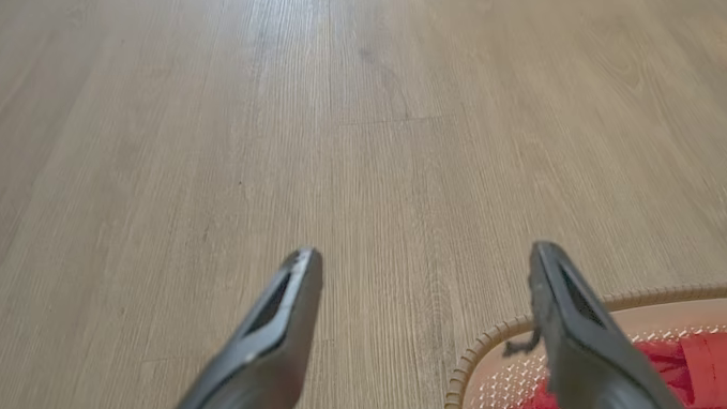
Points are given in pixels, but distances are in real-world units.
From point <27, 150>, how far is point <702, 19>?

105.2cm

How far is point <27, 150> from me, looking through this camera?

About 76.9cm.

Depth of point <702, 19> from the viewer?

Depth: 79.6cm.

What distance is point <16, 298> from the camera at?

61.6cm or so.

Depth ordering question: point <559, 232> in front of point <194, 212> relative to the camera? Yes or no?

yes

Point <16, 398> closer than point <366, 28>? Yes or no?

yes

